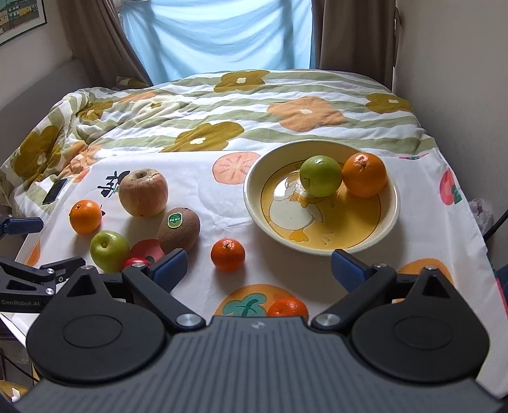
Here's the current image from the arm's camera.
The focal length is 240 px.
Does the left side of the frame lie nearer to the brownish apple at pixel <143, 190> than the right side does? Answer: Yes
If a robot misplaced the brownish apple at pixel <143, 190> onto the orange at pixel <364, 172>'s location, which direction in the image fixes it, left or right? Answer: Left
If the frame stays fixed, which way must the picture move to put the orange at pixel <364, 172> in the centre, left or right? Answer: Left
